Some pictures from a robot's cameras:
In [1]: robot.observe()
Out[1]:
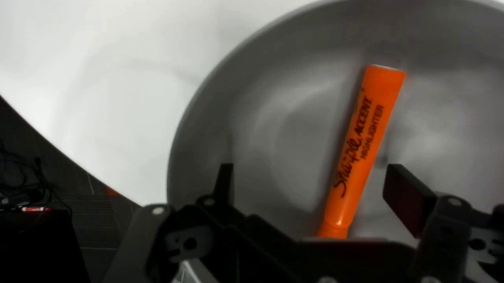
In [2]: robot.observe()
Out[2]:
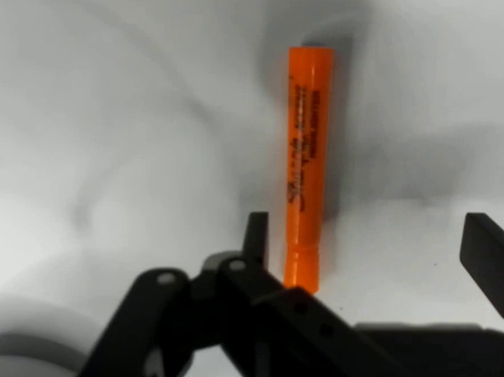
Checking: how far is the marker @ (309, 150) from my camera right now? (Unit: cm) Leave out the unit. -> 18.6
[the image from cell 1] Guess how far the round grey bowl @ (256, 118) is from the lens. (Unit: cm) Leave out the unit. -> 15.8
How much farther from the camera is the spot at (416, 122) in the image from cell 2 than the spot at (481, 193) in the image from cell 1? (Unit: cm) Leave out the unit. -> 3.4
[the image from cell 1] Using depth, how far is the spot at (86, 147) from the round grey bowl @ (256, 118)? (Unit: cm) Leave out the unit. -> 12.5
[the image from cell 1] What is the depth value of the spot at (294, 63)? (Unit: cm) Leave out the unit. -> 13.9
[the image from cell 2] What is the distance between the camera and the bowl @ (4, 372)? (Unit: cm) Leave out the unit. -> 22.2
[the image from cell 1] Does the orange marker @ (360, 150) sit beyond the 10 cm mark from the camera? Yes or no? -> yes
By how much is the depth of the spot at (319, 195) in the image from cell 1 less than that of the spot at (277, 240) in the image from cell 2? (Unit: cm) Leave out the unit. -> 3.2
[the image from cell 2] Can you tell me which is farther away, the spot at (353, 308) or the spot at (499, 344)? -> spot at (353, 308)
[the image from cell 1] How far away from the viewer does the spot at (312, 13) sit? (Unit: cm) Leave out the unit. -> 9.6
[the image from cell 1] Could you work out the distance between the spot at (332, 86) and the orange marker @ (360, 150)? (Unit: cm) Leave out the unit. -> 3.9
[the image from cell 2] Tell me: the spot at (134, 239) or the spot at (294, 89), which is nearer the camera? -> spot at (294, 89)
